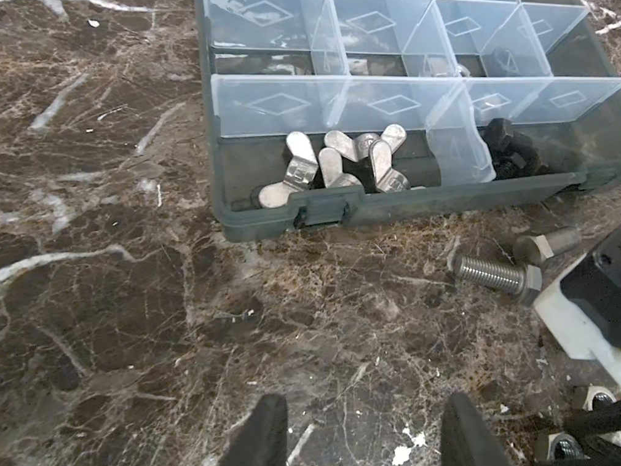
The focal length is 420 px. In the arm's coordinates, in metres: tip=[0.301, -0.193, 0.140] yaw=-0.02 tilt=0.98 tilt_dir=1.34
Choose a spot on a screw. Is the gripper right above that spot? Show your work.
Screw: at (521, 281)
Spot straight below the gripper: (284, 416)
Error right in the image ≈ 0.136 m
Error up in the image ≈ 0.069 m
Image right, in the arm's axes = (cos(yaw), sin(yaw)) = (cos(-0.02), sin(-0.02)) = (1.000, -0.020)
Image up, in the arm's axes = (-sin(yaw), cos(yaw)) = (0.020, 1.000)
Move = error right × image right + error up × image up = 0.136 × (1.000, -0.020) + 0.069 × (0.020, 1.000) = (0.137, 0.066) m
Target = tip + move = (0.301, -0.193) + (0.137, 0.066) = (0.438, -0.127) m
Distance to move = √(0.137² + 0.066²) = 0.152 m
Lined up (within 0.02 m)? 0.152 ≥ 0.02, so no
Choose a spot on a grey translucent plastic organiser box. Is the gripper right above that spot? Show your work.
Grey translucent plastic organiser box: at (267, 14)
Spot straight below the gripper: (284, 416)
Error right in the image ≈ -0.034 m
Error up in the image ≈ 0.208 m
Image right, in the arm's axes = (cos(yaw), sin(yaw)) = (cos(-0.02), sin(-0.02)) = (1.000, -0.020)
Image up, in the arm's axes = (-sin(yaw), cos(yaw)) = (0.020, 1.000)
Move = error right × image right + error up × image up = -0.034 × (1.000, -0.020) + 0.208 × (0.020, 1.000) = (-0.030, 0.209) m
Target = tip + move = (0.301, -0.193) + (-0.030, 0.209) = (0.271, 0.016) m
Distance to move = √((-0.030)² + 0.209²) = 0.211 m
Lined up (within 0.02 m)? 0.211 ≥ 0.02, so no
